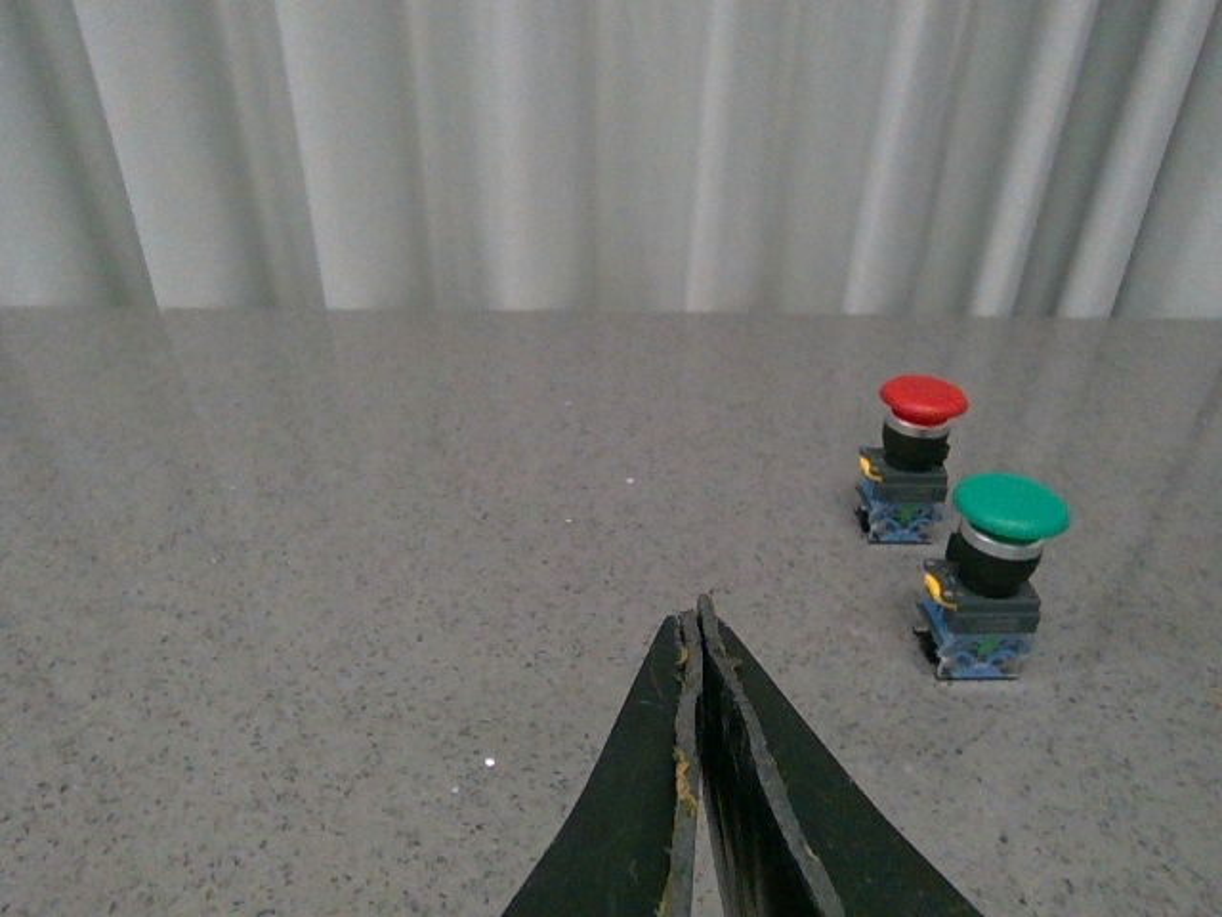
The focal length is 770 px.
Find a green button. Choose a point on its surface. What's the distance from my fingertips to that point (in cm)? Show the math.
Where the fingertips would meet: pixel (677, 630), depth: about 10.2 cm
Green button: pixel (1012, 507), depth: about 26.6 cm
Ahead = object depth - fingertip depth = 26.6 - 10.2 = 16.4 cm
Right of the fingertips: about 13.2 cm
Down from the fingertips: about -0.8 cm
Distance = sqrt(ahead^2 + right^2 + down^2) = sqrt(16.4^2 + 13.2^2 + (-0.8)^2) = 21.1 cm
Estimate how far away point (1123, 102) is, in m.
0.592
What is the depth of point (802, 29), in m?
0.574
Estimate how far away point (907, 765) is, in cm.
25.9
